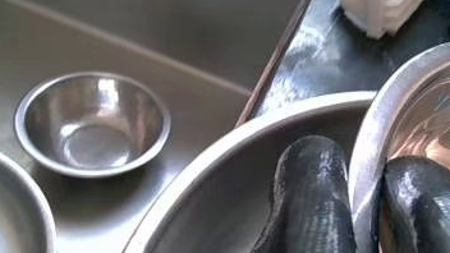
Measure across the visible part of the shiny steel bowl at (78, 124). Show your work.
Actual size ~ 12.1 cm
Edges: (15, 124), (169, 124)
Size in the image = 169 - 15 = 154 px
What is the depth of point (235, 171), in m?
0.129
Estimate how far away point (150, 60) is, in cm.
51.4
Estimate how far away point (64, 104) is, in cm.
44.5
